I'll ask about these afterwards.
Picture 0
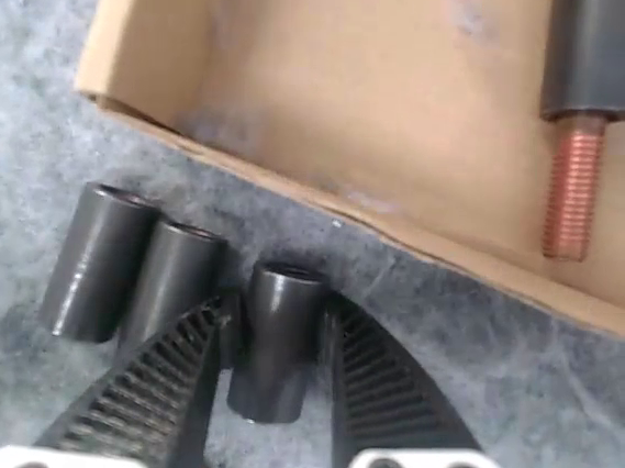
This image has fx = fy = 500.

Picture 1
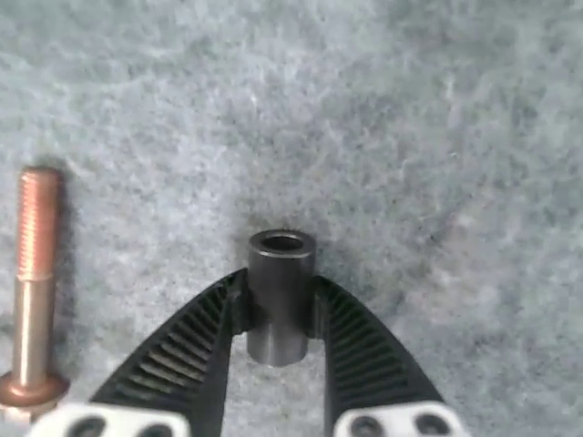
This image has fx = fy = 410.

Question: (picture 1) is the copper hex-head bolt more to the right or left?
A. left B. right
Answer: A

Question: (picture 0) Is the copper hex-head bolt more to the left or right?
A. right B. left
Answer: A

